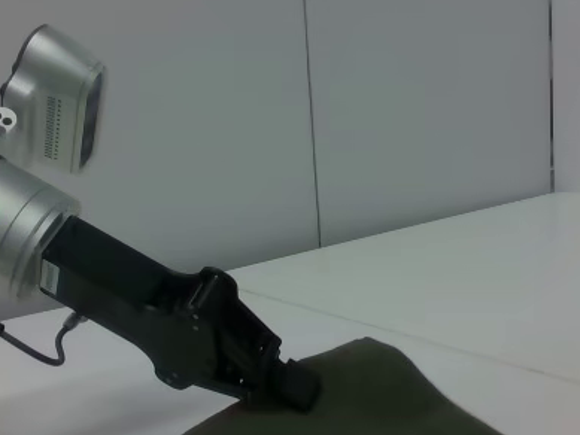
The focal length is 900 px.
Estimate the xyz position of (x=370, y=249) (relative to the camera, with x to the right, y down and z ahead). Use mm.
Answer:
(89, 36, 1010)

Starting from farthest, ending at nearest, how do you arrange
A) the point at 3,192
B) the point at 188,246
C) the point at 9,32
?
the point at 188,246, the point at 9,32, the point at 3,192

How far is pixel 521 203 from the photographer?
1.214 meters

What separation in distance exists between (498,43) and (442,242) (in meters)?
0.310

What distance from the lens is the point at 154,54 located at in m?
0.927

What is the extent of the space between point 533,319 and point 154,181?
41.9 centimetres

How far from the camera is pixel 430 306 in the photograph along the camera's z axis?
775 millimetres

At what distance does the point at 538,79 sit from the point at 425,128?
0.650ft

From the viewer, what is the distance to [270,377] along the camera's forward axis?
48.9 centimetres

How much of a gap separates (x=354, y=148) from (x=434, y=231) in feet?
0.451

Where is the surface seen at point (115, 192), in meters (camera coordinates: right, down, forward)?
(-0.180, -0.025, 0.921)

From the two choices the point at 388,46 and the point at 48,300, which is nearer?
the point at 48,300

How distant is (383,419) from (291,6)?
627 millimetres

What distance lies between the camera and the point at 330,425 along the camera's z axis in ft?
1.574

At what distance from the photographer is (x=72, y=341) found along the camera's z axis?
0.739 meters

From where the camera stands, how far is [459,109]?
1158mm

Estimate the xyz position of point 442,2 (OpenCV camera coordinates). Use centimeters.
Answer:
(18.6, -26.5, 112.0)

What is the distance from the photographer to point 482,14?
1.156m

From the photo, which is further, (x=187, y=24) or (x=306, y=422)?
(x=187, y=24)

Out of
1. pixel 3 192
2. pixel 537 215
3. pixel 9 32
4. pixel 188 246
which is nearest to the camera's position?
pixel 3 192

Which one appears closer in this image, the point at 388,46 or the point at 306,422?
the point at 306,422

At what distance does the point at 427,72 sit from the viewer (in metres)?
1.122

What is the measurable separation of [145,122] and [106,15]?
0.115 meters
